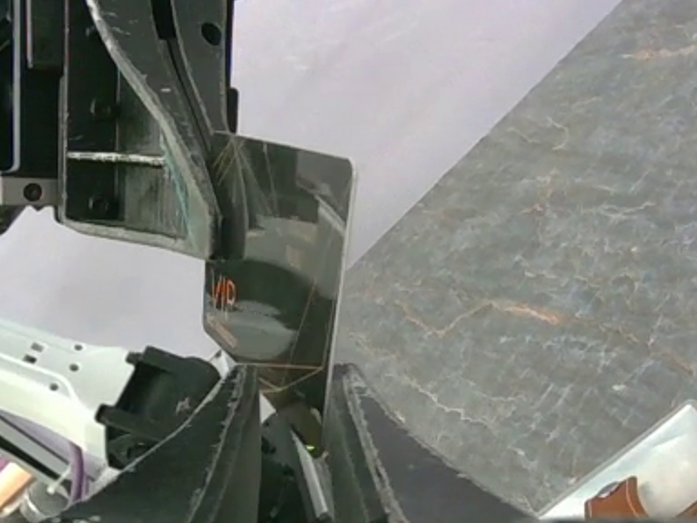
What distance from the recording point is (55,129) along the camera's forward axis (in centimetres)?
26.1

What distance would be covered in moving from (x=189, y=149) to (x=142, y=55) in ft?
0.124

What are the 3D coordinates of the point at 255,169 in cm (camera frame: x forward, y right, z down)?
(19.4, -2.3, -2.3)

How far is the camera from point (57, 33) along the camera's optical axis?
240 mm

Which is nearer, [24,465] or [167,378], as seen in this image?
[167,378]

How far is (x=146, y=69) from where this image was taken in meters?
0.218

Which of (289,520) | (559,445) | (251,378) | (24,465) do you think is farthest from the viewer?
(24,465)

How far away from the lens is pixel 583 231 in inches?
21.65

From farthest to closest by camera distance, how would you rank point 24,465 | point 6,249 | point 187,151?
point 24,465
point 6,249
point 187,151

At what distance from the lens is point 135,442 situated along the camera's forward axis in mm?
485

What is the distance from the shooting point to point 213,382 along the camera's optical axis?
0.527 metres

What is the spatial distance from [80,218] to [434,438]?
32.7 centimetres

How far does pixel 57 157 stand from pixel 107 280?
574 mm

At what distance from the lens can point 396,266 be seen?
708mm

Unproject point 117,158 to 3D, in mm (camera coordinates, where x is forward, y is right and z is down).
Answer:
(233, -70, -31)

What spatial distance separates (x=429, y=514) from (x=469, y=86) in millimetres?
787

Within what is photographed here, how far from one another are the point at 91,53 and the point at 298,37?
21.76 inches

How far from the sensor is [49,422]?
1.637 feet

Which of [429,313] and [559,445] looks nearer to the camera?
[559,445]

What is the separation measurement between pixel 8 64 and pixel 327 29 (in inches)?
18.95

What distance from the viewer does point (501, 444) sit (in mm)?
464

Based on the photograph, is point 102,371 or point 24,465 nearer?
point 102,371

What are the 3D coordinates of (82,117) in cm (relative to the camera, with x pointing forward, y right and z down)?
(24.1, -8.3, -4.5)
